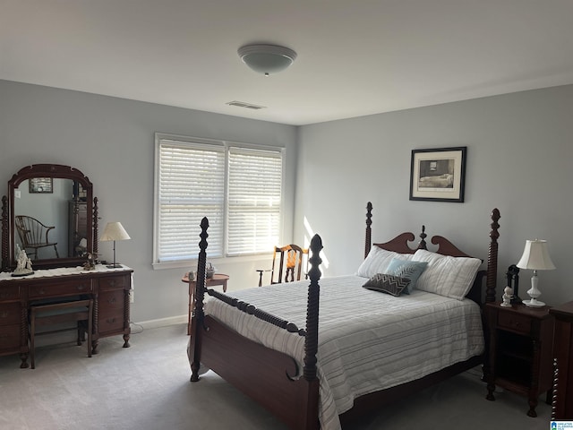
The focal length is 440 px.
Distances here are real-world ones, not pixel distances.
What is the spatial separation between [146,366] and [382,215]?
287 cm

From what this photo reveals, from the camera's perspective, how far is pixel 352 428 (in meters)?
2.97

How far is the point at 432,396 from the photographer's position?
3.50 metres

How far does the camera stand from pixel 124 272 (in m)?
4.27

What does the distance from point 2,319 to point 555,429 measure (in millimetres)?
3986

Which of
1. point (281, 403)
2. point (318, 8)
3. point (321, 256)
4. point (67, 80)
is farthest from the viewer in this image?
point (321, 256)

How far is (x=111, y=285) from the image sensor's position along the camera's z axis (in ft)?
13.8

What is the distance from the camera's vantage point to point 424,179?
14.7 ft

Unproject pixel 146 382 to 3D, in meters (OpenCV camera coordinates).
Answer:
(-1.14, 1.36, 3.56)

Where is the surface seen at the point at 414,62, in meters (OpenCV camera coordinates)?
(0.90, -1.06, 3.06)

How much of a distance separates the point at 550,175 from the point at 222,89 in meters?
2.89

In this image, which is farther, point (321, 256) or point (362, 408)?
point (321, 256)

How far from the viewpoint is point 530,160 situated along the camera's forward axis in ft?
12.2

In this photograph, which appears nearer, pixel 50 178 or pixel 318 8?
pixel 318 8

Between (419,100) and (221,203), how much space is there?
2.57 meters

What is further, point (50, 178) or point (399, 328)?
point (50, 178)

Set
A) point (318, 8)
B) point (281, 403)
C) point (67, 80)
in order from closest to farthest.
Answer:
point (318, 8) → point (281, 403) → point (67, 80)

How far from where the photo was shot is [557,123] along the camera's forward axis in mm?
3545

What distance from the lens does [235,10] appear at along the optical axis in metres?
2.27

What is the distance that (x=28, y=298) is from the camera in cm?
377

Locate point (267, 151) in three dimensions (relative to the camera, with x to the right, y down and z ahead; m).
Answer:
(-0.25, -0.82, 5.73)

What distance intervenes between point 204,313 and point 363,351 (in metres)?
1.42

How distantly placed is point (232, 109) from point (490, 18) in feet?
10.5
